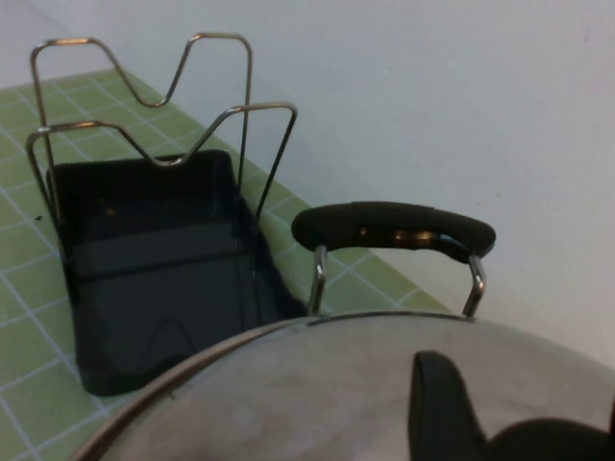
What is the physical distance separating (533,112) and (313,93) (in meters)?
0.168

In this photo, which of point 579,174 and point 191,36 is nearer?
point 579,174

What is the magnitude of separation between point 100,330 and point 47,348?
0.105 ft

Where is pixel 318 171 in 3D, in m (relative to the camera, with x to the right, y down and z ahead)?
(0.010, -0.058, 0.468)

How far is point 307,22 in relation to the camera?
401 millimetres

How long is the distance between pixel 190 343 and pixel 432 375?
29.0 cm

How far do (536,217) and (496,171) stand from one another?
0.036 m

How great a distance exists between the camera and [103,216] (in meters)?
0.452

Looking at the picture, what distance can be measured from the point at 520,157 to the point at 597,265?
0.076 meters

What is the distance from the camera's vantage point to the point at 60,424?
31.9 cm

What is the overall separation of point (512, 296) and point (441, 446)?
12.74 inches

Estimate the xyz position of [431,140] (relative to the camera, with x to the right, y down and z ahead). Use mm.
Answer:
(81, -66, 375)

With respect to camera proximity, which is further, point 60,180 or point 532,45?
point 60,180

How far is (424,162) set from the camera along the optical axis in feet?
1.273

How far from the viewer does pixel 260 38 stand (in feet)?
1.458

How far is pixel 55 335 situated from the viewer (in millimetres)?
368

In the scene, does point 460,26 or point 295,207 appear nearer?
point 460,26

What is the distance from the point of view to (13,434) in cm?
31.1

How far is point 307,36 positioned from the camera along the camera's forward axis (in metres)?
0.407

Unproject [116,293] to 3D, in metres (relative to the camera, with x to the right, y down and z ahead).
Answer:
(-0.128, 0.034, 0.396)

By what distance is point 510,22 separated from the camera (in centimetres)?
30.1
